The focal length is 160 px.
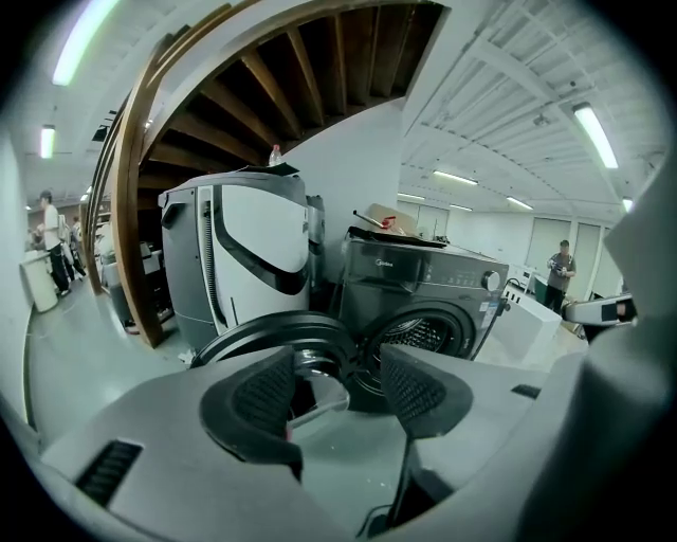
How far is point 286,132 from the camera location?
1355 mm

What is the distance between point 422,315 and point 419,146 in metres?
3.670

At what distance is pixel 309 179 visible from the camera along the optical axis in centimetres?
167.5

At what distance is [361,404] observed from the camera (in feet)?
2.299

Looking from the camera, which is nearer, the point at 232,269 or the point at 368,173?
the point at 232,269

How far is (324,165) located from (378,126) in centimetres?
86.4

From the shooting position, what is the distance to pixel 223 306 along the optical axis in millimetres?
594

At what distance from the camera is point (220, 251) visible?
20.94 inches

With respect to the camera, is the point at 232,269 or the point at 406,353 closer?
the point at 406,353

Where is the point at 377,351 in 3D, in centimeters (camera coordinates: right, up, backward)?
(15.0, -32.5, -57.3)

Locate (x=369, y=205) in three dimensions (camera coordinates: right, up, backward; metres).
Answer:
(0.372, 0.749, -1.830)

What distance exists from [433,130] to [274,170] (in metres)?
3.014

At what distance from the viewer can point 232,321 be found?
2.016ft

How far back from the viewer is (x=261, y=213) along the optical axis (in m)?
0.538

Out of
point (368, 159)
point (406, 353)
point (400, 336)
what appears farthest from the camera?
point (368, 159)

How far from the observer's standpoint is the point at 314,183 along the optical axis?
169.3cm

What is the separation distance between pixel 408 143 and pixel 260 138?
9.383 ft

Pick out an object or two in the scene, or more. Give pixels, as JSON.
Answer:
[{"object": "door", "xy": [274, 335]}]
